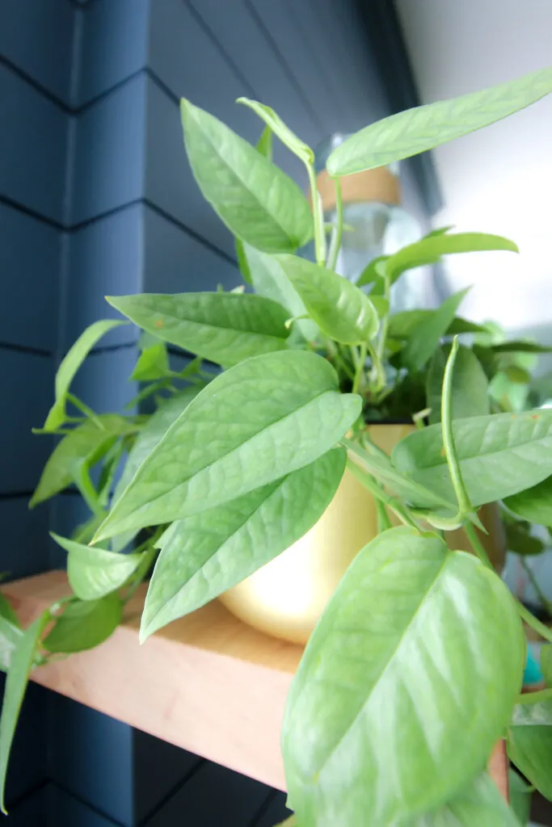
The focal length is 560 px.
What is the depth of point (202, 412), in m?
0.201
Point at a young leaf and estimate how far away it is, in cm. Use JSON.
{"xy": [238, 438], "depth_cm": 20.5}
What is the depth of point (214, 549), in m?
0.228
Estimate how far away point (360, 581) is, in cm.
18.3
